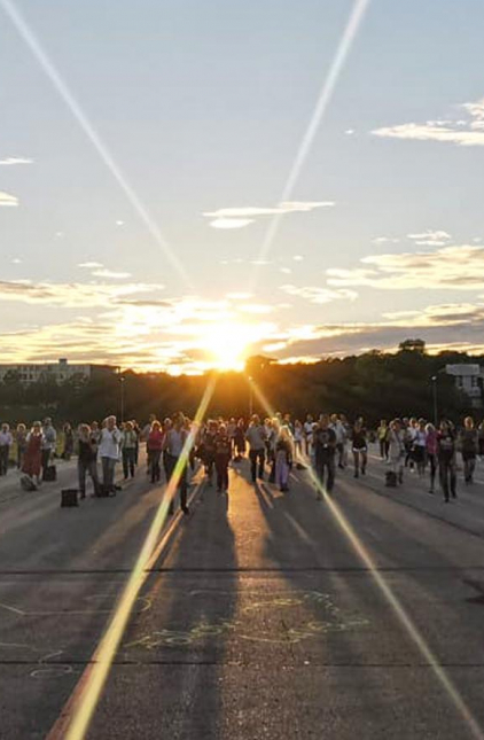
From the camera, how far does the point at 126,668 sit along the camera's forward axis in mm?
6523

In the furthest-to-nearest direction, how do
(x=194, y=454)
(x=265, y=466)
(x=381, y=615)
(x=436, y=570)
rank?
(x=265, y=466) > (x=194, y=454) > (x=436, y=570) > (x=381, y=615)

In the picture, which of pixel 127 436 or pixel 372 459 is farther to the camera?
pixel 372 459

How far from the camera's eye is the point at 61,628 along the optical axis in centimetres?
780

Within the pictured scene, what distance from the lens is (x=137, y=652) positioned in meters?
6.99

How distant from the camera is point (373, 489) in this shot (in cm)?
2264

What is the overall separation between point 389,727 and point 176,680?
4.84 ft

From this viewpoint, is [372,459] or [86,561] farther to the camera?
[372,459]

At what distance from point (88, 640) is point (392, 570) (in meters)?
4.17

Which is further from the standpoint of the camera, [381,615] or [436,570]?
[436,570]

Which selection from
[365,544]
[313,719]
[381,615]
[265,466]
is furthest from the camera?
[265,466]

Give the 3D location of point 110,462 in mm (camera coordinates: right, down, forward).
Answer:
(-2727, 1929, 21578)

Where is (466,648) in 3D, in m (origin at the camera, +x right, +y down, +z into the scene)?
(1.51, 1.88, 7.02)

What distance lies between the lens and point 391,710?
18.3ft

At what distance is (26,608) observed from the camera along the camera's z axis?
8.65m

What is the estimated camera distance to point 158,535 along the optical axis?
14.1m

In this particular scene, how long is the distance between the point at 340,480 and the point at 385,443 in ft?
16.6

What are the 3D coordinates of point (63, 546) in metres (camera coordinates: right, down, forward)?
(-2.23, 2.20, 12.97)

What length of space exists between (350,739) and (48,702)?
5.73ft

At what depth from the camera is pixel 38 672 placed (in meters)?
6.45

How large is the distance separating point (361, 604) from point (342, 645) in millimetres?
1556

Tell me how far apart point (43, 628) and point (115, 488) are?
1420 centimetres

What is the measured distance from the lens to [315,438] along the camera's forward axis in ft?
69.0
